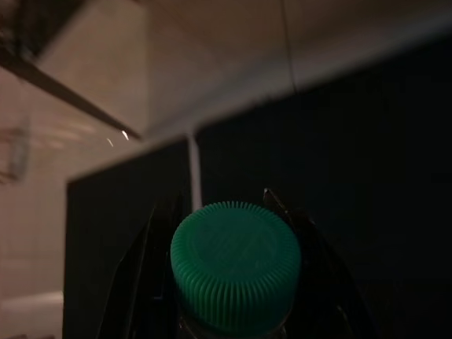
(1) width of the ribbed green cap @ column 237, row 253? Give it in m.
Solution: 0.026
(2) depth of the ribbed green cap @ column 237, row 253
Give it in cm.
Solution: 6.6
